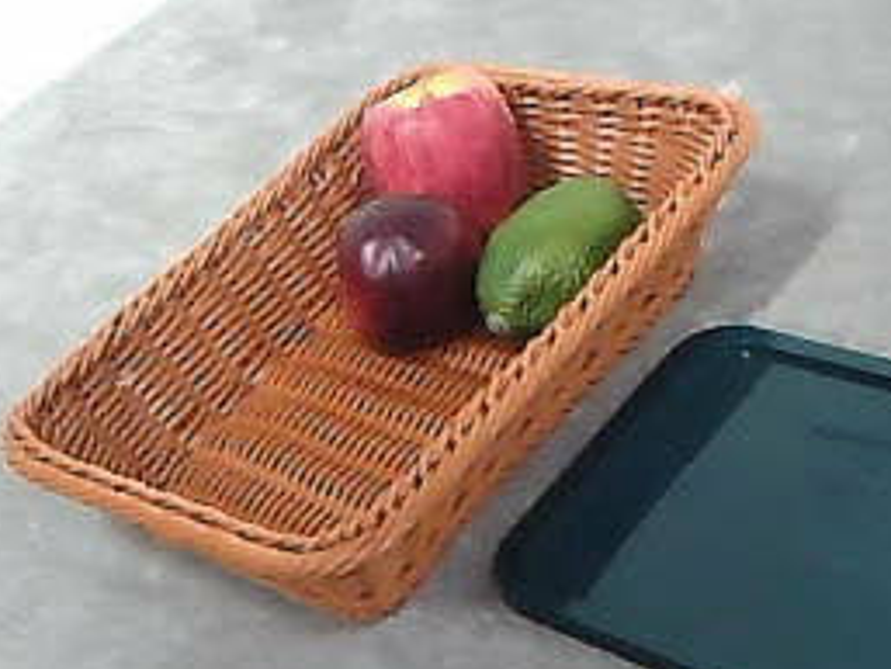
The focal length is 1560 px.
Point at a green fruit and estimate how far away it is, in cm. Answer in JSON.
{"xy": [549, 247], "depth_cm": 59.8}
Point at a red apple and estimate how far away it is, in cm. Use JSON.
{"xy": [442, 136], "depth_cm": 65.1}
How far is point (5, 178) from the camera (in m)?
0.891
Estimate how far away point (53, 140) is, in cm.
90.8
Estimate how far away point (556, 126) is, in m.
0.682
